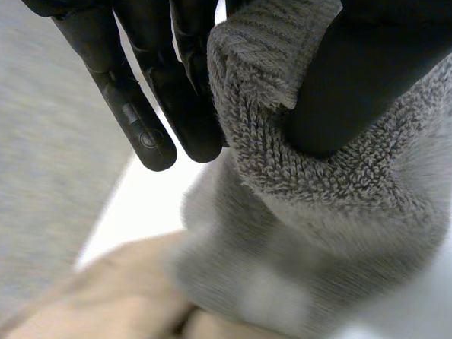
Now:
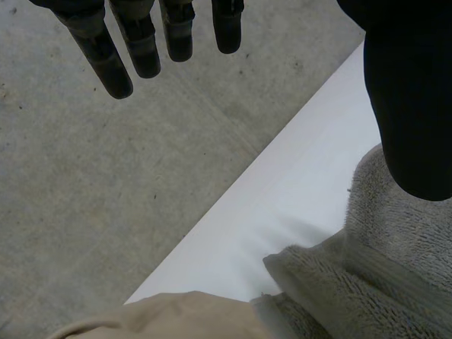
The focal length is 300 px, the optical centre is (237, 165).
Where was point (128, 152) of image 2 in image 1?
[8, 141]
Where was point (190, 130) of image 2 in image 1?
[76, 102]
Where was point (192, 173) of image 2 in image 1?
[91, 147]
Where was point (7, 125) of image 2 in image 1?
out of view
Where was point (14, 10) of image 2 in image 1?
out of view
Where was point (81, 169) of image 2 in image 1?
out of view
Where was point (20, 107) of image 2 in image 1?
out of view
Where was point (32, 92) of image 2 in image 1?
out of view
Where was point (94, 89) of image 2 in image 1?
out of view
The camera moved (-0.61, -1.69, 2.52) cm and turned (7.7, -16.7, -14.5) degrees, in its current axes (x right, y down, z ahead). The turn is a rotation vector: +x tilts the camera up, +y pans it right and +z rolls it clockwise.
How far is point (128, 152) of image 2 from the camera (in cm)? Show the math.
In image 1: (8, 141)
Lens distortion: small
Without the rotation = (8, 141) rotated by (-7.7, 16.7, 14.5) degrees = (131, 144)
Parallax in y = 144 - 152 = -8 px, too small to triangulate
Depth ~ 56.8 cm
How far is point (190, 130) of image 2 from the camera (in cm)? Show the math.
In image 1: (76, 102)
Lens distortion: small
Without the rotation = (76, 102) rotated by (-7.7, 16.7, 14.5) degrees = (191, 124)
Parallax in y = 124 - 130 = -6 px, too small to triangulate
Depth ~ 60.4 cm
